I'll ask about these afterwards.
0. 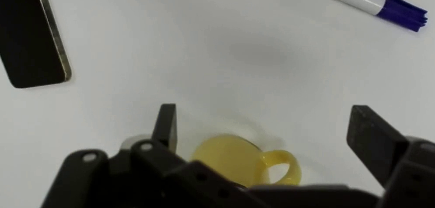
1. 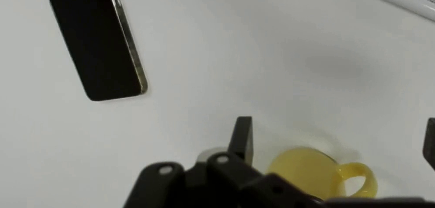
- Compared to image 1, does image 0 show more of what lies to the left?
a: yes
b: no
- b
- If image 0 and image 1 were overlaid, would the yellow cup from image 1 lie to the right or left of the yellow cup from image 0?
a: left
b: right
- b
